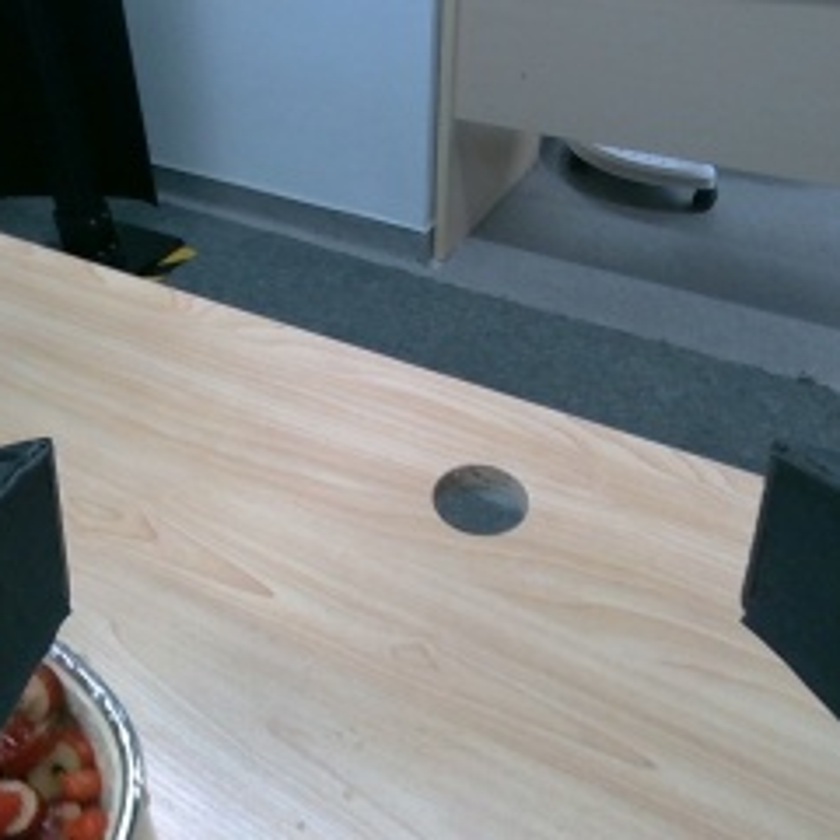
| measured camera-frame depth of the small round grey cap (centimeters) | 40.0 |
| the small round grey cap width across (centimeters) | 4.9 |
